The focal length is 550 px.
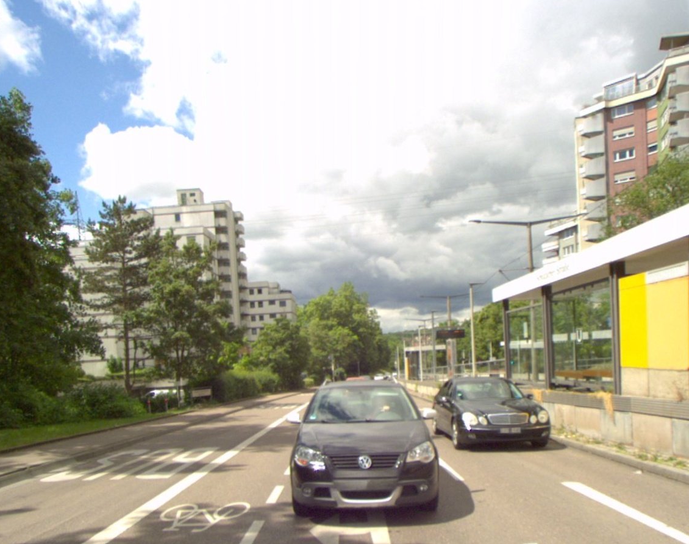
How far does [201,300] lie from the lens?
31.3 m

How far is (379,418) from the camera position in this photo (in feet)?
24.3

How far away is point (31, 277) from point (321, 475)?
43.0 ft

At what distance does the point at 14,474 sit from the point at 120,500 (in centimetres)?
315

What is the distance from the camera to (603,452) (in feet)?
31.7

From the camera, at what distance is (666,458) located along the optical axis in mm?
8111

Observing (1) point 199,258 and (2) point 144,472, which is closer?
(2) point 144,472

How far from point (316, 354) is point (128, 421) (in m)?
46.3

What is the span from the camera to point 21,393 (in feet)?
69.5

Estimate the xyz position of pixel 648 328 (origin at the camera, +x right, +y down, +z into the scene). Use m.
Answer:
(4.90, 0.94, 8.94)

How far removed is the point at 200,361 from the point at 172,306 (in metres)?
3.35

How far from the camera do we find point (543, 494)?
7.05m

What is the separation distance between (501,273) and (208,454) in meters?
23.0

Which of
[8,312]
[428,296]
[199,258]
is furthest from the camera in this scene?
[428,296]

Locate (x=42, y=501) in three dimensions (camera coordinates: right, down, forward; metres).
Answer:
(-4.40, 3.32, 7.56)

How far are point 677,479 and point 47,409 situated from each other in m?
22.8

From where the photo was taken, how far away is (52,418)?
21.8 m

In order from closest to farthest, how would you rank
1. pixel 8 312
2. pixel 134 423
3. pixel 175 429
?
pixel 8 312 → pixel 175 429 → pixel 134 423

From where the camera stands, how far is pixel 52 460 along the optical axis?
1110 centimetres

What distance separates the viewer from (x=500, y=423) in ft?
35.2

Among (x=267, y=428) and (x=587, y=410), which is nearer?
(x=587, y=410)

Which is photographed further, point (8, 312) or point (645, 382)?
point (8, 312)

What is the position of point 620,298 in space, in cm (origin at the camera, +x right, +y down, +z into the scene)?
(486, 51, 987)
